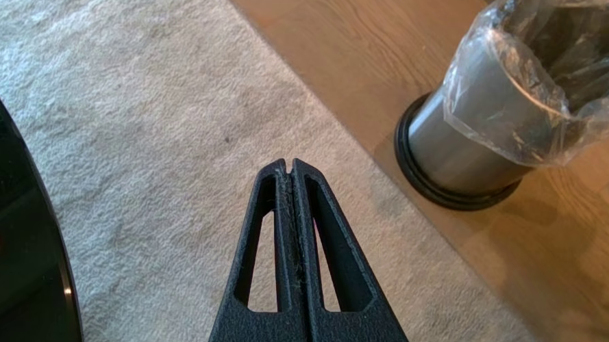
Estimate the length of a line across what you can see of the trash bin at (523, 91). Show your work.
Real size ≈ 19.4 cm
Edges: (476, 18), (568, 160)
Apparent size = √((568 - 476)² + (160 - 18)²) = 169 px
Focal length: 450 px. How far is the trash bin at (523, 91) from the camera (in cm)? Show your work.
Distance = focal length × real size / apparent size = 450 × 19.4 / 169 = 51.7 cm
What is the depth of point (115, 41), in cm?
86.5
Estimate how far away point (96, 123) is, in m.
0.810
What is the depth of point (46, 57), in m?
0.852
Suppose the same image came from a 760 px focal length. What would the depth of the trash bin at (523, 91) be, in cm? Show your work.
Distance = focal length × real size / apparent size = 760 × 19.4 / 169 = 87.2 cm
